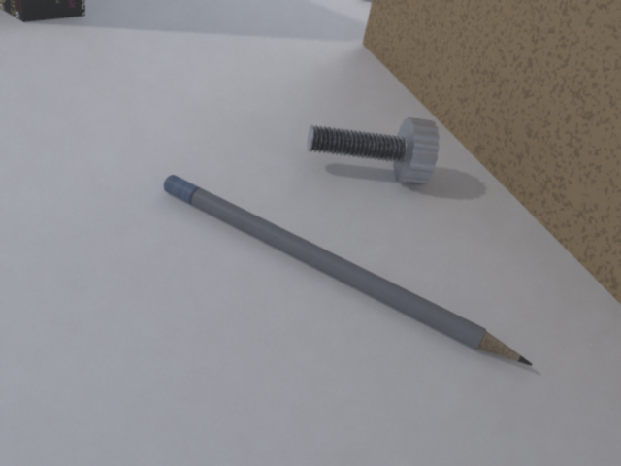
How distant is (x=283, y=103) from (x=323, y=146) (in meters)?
0.075

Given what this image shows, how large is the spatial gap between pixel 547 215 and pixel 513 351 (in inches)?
3.83

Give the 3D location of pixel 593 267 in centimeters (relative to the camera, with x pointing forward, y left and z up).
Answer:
(24.2, -11.1, -1.4)

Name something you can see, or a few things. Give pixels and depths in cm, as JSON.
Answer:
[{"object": "pen", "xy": [342, 269], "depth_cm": 20.6}]

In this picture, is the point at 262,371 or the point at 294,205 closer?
the point at 262,371

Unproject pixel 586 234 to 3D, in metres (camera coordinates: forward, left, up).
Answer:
(0.245, -0.110, -0.001)

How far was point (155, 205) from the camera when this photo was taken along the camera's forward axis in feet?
0.748

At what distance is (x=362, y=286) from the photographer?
0.204m

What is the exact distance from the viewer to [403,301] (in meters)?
0.199

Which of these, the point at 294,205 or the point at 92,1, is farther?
the point at 92,1

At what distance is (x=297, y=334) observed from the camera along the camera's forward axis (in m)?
0.186

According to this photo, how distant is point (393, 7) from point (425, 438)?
30.8 cm

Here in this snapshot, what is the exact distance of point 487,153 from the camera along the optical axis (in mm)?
305

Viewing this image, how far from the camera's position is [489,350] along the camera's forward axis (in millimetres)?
190

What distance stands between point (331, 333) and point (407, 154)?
107 millimetres

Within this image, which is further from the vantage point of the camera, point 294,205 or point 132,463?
point 294,205

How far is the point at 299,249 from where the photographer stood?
0.695 ft

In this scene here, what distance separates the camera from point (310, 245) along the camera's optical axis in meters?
0.212
